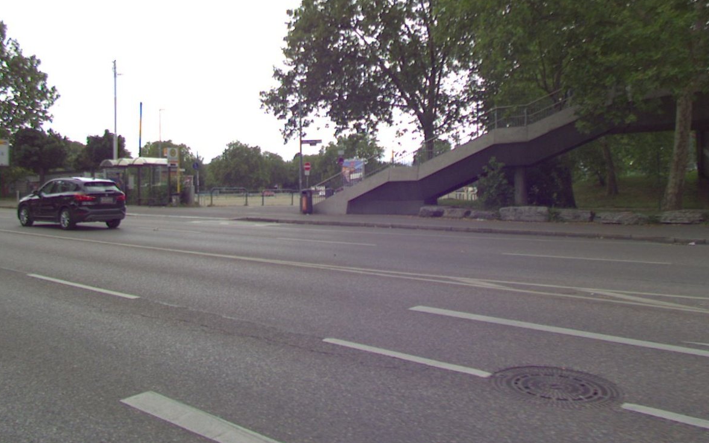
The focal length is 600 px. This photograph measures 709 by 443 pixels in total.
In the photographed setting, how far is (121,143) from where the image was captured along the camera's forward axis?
39050mm

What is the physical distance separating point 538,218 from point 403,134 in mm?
11500

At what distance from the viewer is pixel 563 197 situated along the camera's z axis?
30.5 metres

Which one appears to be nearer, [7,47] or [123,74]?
[123,74]

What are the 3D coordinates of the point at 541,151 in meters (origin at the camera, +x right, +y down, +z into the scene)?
(7.38, -2.74, 24.30)

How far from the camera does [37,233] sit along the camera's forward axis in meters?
16.4

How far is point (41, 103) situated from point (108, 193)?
3373 centimetres

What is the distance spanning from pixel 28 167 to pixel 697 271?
143 feet

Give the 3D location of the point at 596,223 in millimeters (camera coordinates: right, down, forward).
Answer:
(7811, 30, 20279)

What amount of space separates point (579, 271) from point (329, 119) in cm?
2724

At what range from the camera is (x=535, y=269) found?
9802mm

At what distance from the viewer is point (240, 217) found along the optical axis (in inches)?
981

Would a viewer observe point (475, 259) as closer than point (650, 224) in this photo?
Yes

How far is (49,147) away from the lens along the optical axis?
137 ft

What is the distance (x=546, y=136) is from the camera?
937 inches

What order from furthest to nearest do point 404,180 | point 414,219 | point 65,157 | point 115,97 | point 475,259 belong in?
point 65,157 → point 115,97 → point 404,180 → point 414,219 → point 475,259

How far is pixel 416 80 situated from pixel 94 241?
24.1 metres

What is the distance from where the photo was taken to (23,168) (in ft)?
152

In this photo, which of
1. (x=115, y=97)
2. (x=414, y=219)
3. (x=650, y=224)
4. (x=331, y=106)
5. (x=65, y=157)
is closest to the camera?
(x=650, y=224)

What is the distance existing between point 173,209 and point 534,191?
18.6 meters

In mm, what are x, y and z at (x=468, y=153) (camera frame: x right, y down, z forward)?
(4516, -2671, 24338)

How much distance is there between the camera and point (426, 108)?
32875mm
